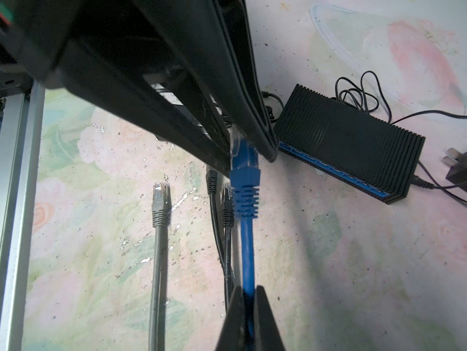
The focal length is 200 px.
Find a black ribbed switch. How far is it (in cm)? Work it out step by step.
Position in the image: (349, 137)
Opposite edges: (334, 176), (361, 111)
Span in pixels = √((361 − 334)² + (176 − 111)²) = 70 px
Physical span ≈ 7.1 cm
Depth = focal length × physical span ÷ span in pixels = 200 × 7.1 ÷ 70 = 20.3 cm
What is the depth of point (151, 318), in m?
0.169
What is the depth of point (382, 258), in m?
0.189
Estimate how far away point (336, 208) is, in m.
0.207
